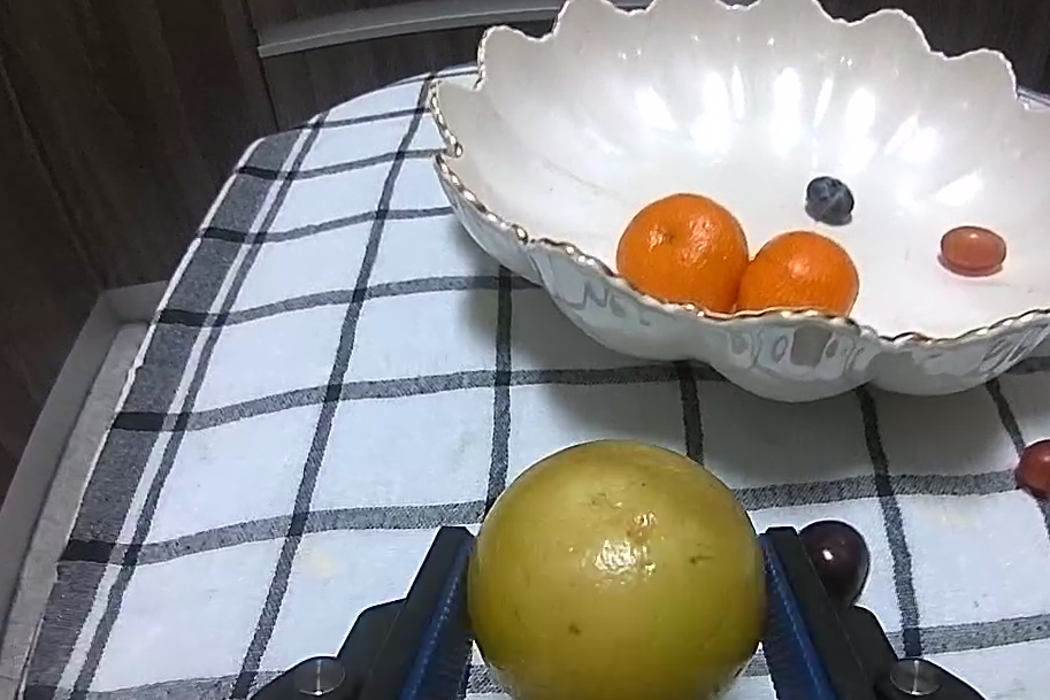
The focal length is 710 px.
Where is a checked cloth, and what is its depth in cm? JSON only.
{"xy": [338, 387], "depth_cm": 23.6}
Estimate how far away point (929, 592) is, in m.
0.183
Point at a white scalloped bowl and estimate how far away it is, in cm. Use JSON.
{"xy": [581, 123], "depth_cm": 32.7}
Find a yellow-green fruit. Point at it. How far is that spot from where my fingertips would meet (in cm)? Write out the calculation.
Where the fingertips would meet: pixel (611, 547), depth ≈ 13.1 cm
Yellow-green fruit: pixel (613, 569), depth ≈ 8.9 cm
Forward = object depth − fingertip depth = 8.9 − 13.1 = -4.2 cm
Right of the fingertips ≈ 0.0 cm
Down from the fingertips ≈ -0.8 cm
Distance = √(forward² + right² + down²) = √((-4.2)² + 0.0² + (-0.8)²) = 4.3 cm
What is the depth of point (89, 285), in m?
0.856
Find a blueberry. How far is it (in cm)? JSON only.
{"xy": [830, 201], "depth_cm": 28.8}
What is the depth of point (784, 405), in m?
0.234
